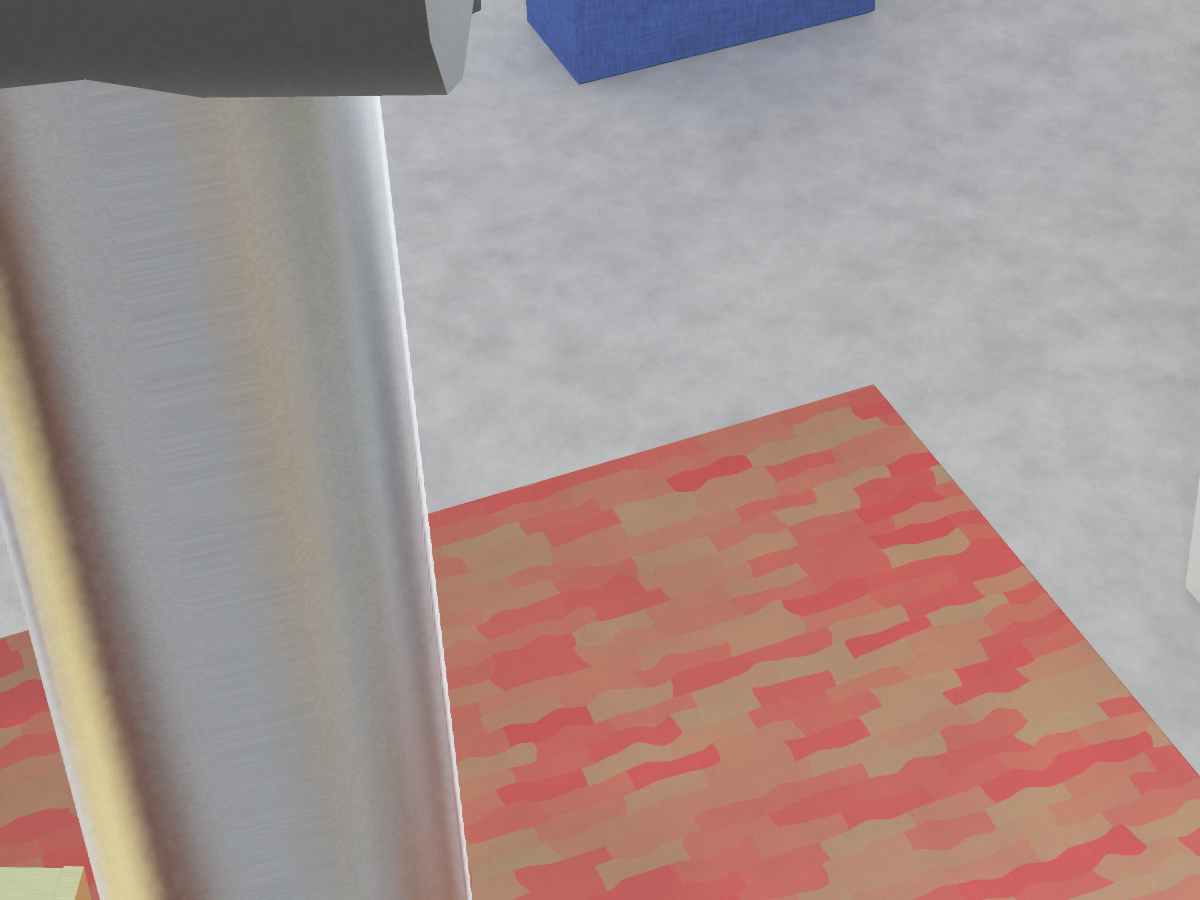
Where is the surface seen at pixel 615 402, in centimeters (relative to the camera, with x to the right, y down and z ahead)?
(1.7, -5.1, 294.3)

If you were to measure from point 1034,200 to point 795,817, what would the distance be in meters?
2.091

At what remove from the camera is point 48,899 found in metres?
0.933

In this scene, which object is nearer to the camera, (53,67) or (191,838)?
(53,67)

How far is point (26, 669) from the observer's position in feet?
4.319

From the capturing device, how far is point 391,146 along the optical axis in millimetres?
3361

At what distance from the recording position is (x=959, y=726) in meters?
1.263

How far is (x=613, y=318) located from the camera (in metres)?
3.063

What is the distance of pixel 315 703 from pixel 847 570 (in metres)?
0.853

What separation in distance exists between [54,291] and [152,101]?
0.140ft

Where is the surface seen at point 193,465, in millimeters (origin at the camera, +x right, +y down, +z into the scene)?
(-70, 3, 469)

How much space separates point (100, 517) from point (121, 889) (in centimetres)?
11.9

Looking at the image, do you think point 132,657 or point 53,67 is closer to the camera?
point 53,67

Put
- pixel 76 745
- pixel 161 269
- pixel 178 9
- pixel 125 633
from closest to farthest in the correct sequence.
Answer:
pixel 178 9 → pixel 161 269 → pixel 125 633 → pixel 76 745

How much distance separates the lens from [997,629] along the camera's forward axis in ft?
4.310

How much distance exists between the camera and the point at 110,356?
0.452m

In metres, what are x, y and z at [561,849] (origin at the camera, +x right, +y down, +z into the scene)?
(-0.017, 0.178, 1.212)

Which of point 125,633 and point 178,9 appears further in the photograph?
point 125,633

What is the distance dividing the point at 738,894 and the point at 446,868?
0.617m

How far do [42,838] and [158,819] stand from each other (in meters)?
0.719

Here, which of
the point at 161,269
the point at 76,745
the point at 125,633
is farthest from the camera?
the point at 76,745

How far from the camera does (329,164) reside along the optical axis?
0.447 metres

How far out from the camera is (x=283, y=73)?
40.9 cm
